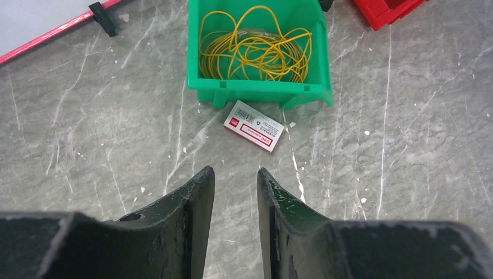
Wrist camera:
1. How far is it, along the gripper's heading, from the fingertips to the green bin located at <298, 13>? I need it in meters.
0.235 meters
2. How far is the green bin located at <298, 13> displaced sideways from the gripper fingers? I need it in meters.
right by 0.068 meters
3. How far do I shift left or right to line up with the small white-and-red box located at <247, 122>? I need it in meters.
right by 0.007 meters
4. How far should the end effector advance along its axis to be level with the small white-and-red box located at <247, 122>? I need it in meters.
0.134 meters
